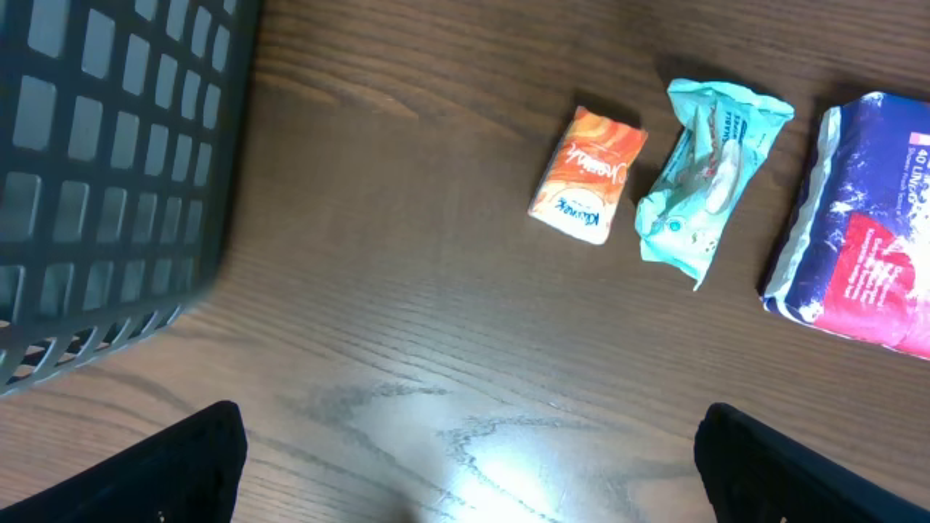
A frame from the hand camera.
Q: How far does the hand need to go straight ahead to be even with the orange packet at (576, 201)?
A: Approx. 20.3 cm
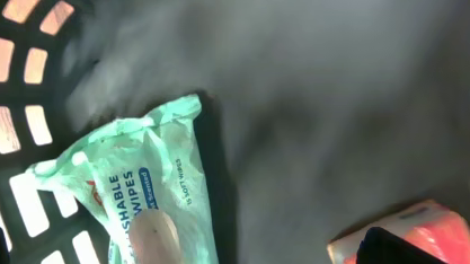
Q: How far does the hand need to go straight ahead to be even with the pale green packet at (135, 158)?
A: Approx. 6.4 cm
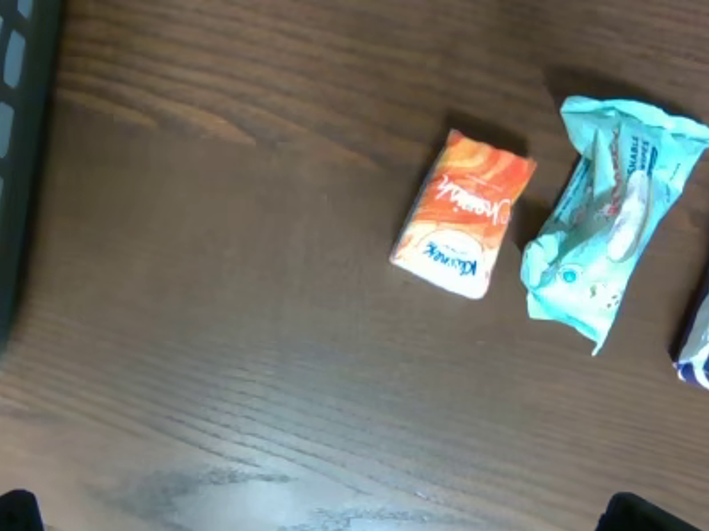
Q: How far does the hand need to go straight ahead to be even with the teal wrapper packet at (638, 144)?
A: Approx. 20.9 cm
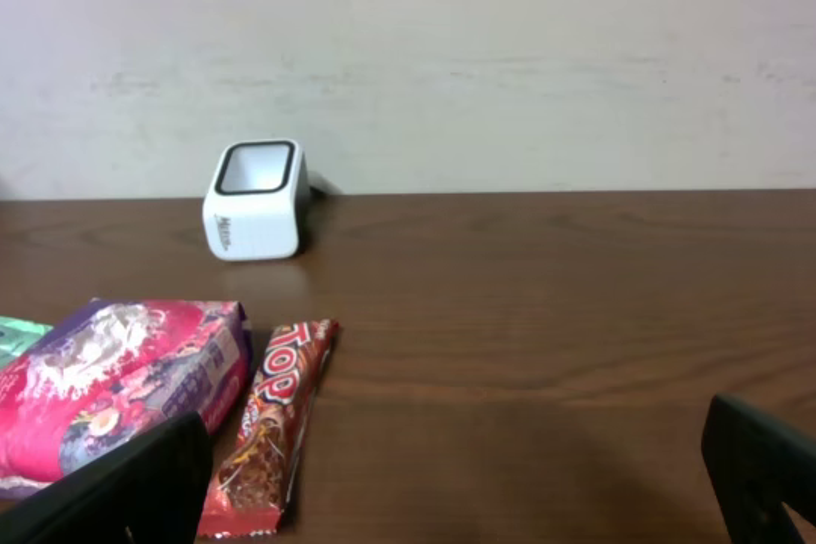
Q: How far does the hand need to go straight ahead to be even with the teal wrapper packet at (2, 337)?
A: Approx. 20.8 cm
